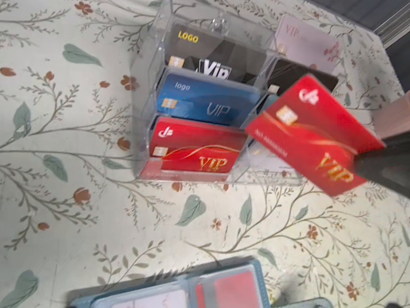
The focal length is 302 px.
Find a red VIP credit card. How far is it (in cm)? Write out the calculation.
Location: (311, 134)
Endpoints: (293, 168), (347, 111)
Size in pixels = √((347 - 293)² + (168 - 111)²) = 79 px
Real size ≈ 5.0 cm
Depth = focal length · real size / size in pixels = 302 · 5.0 / 79 = 19.1 cm
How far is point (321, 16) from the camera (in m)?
0.577
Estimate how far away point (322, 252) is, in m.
0.337
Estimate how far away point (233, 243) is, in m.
0.279
